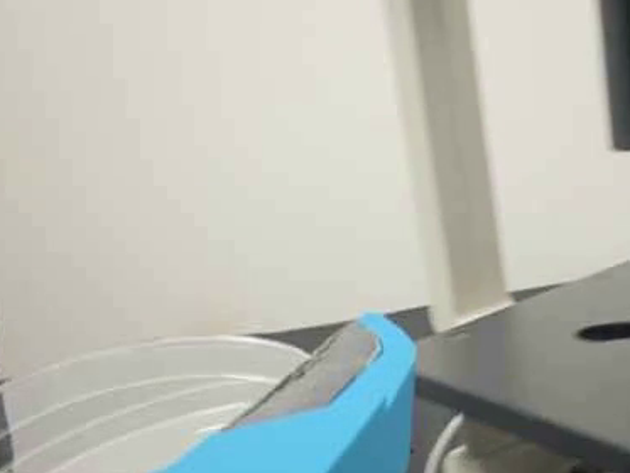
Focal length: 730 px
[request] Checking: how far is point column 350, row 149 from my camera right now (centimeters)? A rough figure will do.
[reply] 112
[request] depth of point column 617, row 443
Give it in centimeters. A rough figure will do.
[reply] 21
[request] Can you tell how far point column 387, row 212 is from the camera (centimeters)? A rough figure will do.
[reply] 113
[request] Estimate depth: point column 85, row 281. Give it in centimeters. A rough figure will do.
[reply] 123
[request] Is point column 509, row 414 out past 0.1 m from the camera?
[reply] Yes
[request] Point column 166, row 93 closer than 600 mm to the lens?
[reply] No
